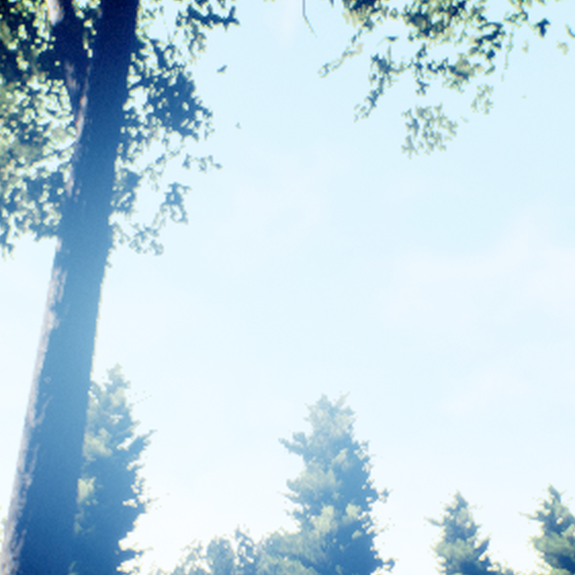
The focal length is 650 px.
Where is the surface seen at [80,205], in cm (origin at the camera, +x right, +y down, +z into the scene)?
(-226, -83, 725)

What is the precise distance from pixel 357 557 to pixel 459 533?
724cm

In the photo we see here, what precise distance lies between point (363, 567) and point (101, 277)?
2041 cm

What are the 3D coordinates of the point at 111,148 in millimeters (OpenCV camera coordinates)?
(-2045, -1535, 7783)

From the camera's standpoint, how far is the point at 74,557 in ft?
61.2

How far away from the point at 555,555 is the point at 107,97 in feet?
107

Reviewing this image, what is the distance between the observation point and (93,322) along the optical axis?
678cm

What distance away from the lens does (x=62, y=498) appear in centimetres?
578

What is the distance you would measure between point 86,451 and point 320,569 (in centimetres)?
993

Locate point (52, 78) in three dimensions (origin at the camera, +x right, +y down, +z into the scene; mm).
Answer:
(-3655, -3122, 10545)

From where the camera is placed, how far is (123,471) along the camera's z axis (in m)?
20.6

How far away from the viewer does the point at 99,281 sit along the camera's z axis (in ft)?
23.1

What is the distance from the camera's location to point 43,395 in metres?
6.15

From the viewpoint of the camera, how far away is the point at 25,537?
5495mm

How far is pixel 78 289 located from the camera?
6.77 meters

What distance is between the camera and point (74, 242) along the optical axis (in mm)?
7012

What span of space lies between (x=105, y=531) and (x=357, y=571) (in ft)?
33.3
